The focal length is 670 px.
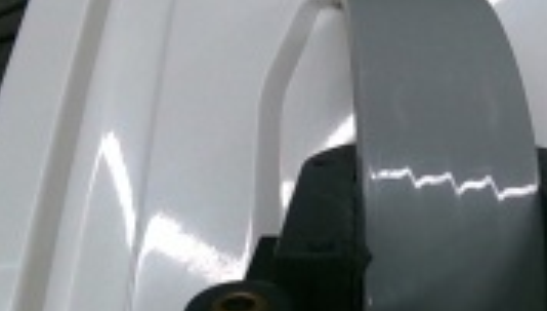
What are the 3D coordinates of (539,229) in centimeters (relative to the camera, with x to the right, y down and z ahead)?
(3.6, 1.0, 8.5)

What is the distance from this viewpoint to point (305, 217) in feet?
0.279

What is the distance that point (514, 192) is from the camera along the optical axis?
8.8 cm

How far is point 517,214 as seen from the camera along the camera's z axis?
0.086 meters

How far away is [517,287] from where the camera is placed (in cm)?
8.3

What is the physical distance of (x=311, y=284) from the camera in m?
0.076

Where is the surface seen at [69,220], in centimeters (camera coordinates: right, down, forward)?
(-4.6, 1.5, 16.5)

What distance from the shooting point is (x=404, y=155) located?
92mm

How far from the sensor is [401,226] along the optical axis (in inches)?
3.40

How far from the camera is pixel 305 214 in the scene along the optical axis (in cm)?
8.7

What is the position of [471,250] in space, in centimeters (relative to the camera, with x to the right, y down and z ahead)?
(2.6, 1.3, 8.5)

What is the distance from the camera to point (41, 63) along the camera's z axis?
18.4 centimetres
